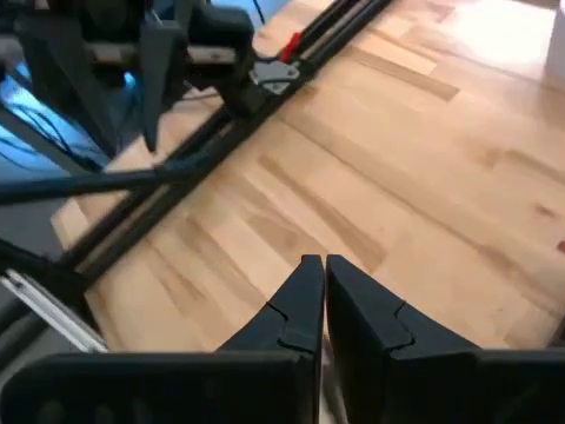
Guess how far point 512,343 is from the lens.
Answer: About 0.328 metres
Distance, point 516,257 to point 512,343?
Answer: About 0.081 metres
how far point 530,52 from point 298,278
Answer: About 0.523 metres
